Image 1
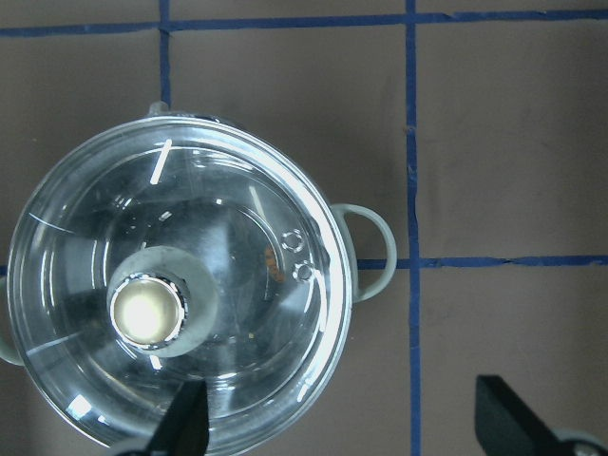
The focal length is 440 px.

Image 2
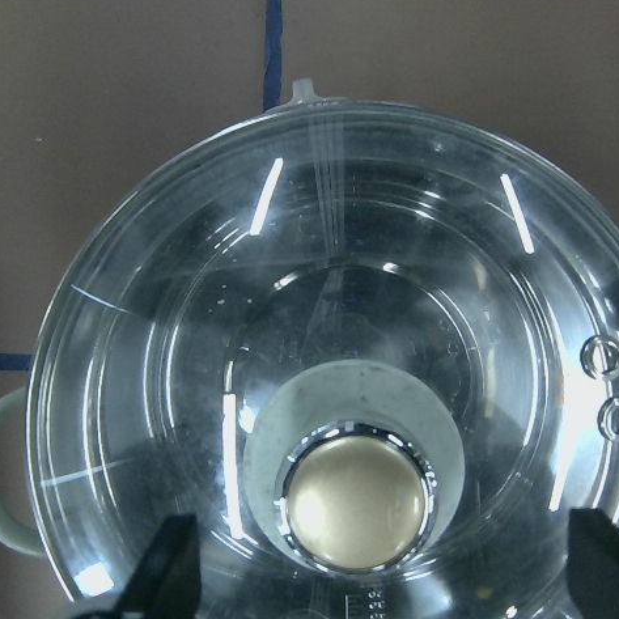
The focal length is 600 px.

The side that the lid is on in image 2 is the right.
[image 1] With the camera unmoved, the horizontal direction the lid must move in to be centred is right.
